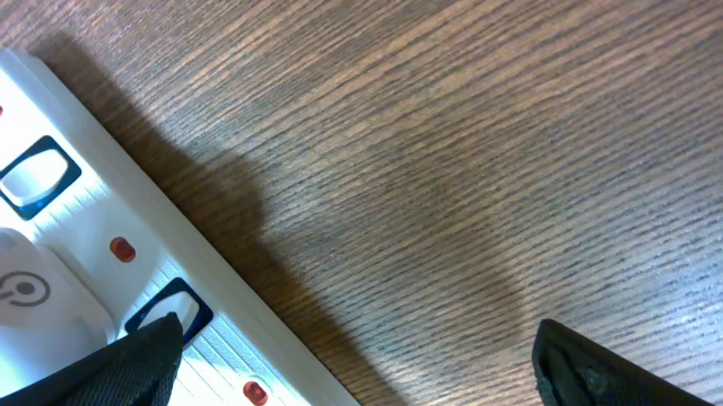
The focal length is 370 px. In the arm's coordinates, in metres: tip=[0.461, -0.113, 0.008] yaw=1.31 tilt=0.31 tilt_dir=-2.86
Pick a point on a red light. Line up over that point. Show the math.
Red light: pixel (121, 248)
Going straight down, the gripper lands at: (367, 307)
Gap right in the picture ≈ -0.068 m
Gap up in the picture ≈ 0.019 m
Picture right, in the arm's axes = (cos(yaw), sin(yaw)) = (cos(1.31), sin(1.31)) = (0.258, 0.966)
Picture up, in the arm's axes = (-sin(yaw), cos(yaw)) = (-0.966, 0.258)
Move = gap right × picture right + gap up × picture up = -0.068 × (0.258, 0.966) + 0.019 × (-0.966, 0.258) = (-0.036, -0.061) m
New position = tip + move = (0.461, -0.113) + (-0.036, -0.061) = (0.425, -0.174) m
Distance to move = √((-0.036)² + (-0.061)²) = 0.071 m
Lined up to begin with (within 0.02 m)? 0.071 ≥ 0.02, so no
